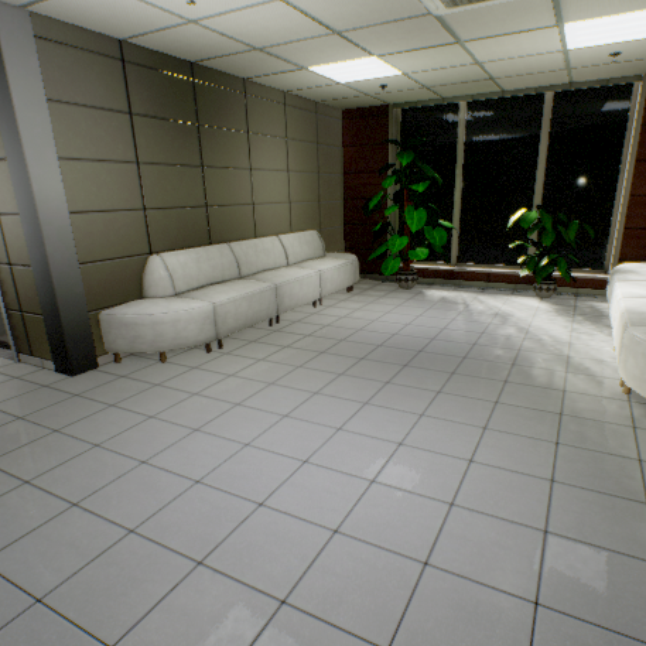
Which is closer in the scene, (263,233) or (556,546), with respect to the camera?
(556,546)

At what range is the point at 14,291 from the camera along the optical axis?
490cm

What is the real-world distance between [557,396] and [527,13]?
3546 mm

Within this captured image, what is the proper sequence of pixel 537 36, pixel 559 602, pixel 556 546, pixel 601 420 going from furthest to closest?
1. pixel 537 36
2. pixel 601 420
3. pixel 556 546
4. pixel 559 602

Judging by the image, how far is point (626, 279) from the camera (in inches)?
227

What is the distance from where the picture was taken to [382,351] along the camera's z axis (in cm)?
518

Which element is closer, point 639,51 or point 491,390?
point 491,390

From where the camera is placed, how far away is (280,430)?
3.49 metres

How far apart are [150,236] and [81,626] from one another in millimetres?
4315

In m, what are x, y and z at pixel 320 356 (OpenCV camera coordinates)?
(-0.02, 0.39, 5.06)

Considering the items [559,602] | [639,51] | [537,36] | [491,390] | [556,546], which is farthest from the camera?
[639,51]

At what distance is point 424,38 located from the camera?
496cm

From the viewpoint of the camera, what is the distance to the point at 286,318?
6.70m

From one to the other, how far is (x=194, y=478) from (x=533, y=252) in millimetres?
7248

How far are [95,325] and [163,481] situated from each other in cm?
264

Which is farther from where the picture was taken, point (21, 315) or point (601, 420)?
point (21, 315)

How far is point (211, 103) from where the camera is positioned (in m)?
6.05

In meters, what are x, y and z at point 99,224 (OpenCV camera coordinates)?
(-2.33, -1.02, 4.85)

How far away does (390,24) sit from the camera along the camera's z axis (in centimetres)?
453

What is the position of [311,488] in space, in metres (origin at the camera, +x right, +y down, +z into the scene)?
(-0.07, 1.03, 2.77)

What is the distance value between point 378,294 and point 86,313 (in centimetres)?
481

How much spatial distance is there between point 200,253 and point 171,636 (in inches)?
186

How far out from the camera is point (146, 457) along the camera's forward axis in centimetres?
318
